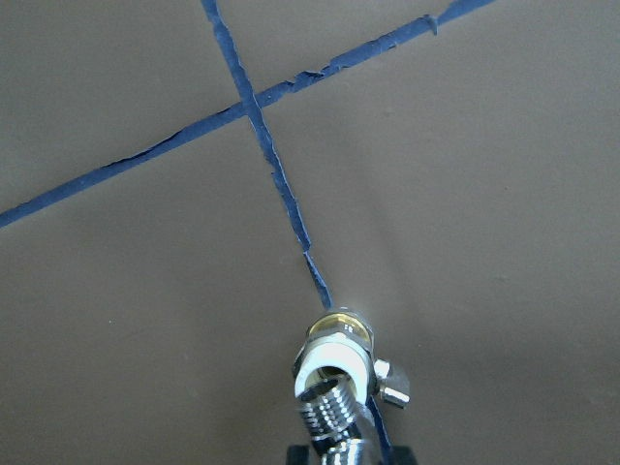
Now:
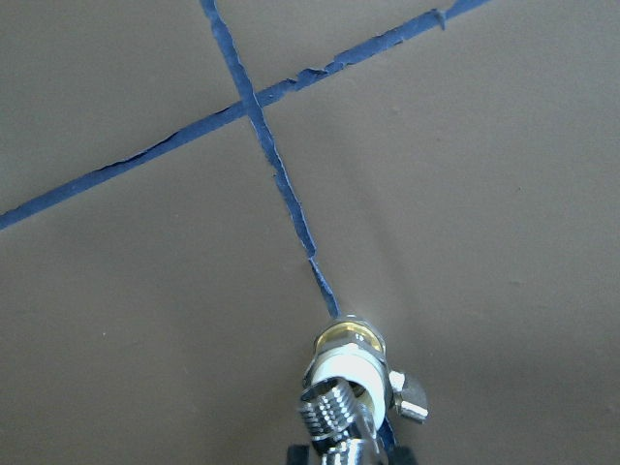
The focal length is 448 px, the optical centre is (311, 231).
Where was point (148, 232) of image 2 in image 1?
[152, 225]
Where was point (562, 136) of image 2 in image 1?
[548, 138]
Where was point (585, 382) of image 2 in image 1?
[566, 374]
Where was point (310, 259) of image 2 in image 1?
[305, 253]
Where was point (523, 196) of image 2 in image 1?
[510, 195]
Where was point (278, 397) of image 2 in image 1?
[274, 384]
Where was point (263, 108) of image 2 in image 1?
[263, 108]
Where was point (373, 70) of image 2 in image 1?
[367, 73]
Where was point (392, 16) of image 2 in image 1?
[387, 21]
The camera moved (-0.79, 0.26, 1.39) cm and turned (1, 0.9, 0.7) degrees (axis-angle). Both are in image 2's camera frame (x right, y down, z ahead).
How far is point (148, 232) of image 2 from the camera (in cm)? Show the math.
Same point in image 1: (152, 225)
Lens distortion: small
With the camera's turn undone = (152, 225) rotated by (-1, -0.9, -0.7) degrees = (144, 235)
Disparity in x = 144 - 148 = -4 px, too small to triangulate
Depth ≈ 30.3 cm
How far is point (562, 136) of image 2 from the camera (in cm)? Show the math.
Same point in image 1: (548, 138)
Lens distortion: small
With the camera's turn undone = (548, 138) rotated by (-1, -0.9, -0.7) degrees = (537, 144)
Disparity in x = 537 - 562 = -25 px
Pixels from centre = 537 - 311 = 226 px
Depth = (focal length · move right - pixels from centre · move ahead) / disparity = (448 · (-0.79) - 226 · 1.39) / (-25) = (-353.92 - 314.14) / (-25) = -668.06 / (-25) = 26.7 cm
